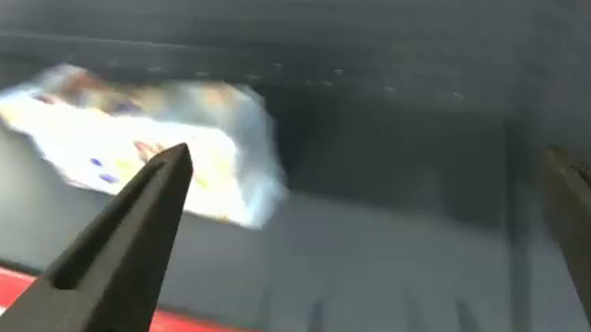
Q: What's the depth of the cartoon pack at [143, 146] in this frame?
A. 29 inches
B. 7 inches
C. 14 inches
A: C
Q: What's the z-distance of the surface at [232, 305] from the camera?
A. 3 inches
B. 29 inches
C. 6 inches
D. 13 inches
A: D
Q: From this vantage point, how far off is the surface at [367, 86]?
A. 3 inches
B. 5 inches
C. 10 inches
D. 19 inches
A: D
Q: What's the distance to the surface at [60, 166] from the camera position?
A. 5 inches
B. 9 inches
C. 32 inches
D. 17 inches
A: D
Q: Based on this photo, what's the distance between the cartoon pack at [143, 146] and the surface at [335, 242]?
A. 3 inches
B. 25 inches
C. 7 inches
D. 13 inches
A: C
Q: Tell me the distance from the viewpoint to the surface at [490, 7].
A. 15 inches
B. 8 inches
A: A
